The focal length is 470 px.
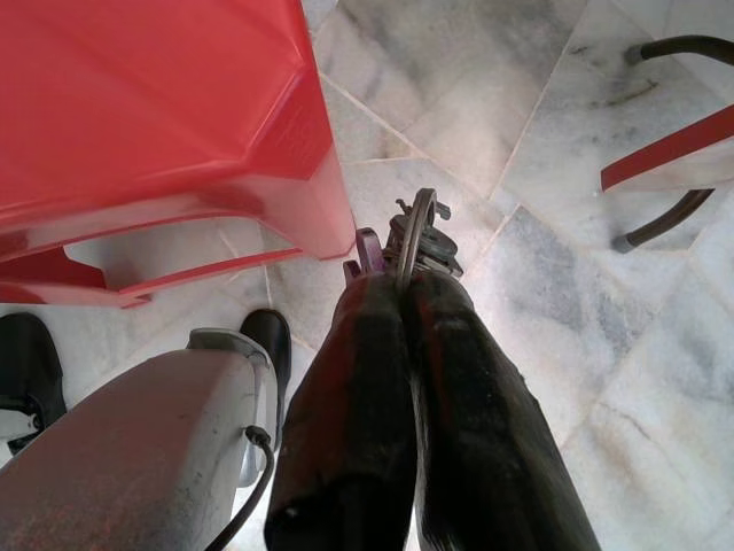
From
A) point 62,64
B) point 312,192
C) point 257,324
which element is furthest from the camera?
point 257,324

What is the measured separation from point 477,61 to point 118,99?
1.939ft

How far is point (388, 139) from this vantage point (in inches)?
25.62

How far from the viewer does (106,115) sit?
0.194m

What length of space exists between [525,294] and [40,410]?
0.672 m

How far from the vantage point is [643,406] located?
27.31 inches

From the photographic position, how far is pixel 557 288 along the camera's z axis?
2.219 ft

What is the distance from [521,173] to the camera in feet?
2.195

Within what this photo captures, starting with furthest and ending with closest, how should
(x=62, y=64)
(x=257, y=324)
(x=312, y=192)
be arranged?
(x=257, y=324)
(x=312, y=192)
(x=62, y=64)

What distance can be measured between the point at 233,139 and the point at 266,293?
45.2cm

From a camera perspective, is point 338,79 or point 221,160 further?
point 338,79

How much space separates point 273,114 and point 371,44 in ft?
1.688

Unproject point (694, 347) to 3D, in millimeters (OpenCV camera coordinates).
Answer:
(509, 119, 700)

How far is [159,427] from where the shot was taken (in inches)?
7.13

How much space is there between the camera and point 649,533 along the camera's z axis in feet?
2.290

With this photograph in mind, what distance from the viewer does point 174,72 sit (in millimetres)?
196

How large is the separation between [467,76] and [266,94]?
1.776ft

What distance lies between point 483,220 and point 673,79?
37.8 centimetres

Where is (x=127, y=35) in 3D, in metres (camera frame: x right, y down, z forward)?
(-0.099, -0.099, 0.195)

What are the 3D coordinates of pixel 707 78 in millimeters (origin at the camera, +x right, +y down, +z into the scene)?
(526, -291, 698)

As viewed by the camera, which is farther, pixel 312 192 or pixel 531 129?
pixel 531 129

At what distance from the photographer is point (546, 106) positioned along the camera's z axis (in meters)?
0.679

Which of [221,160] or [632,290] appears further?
[632,290]
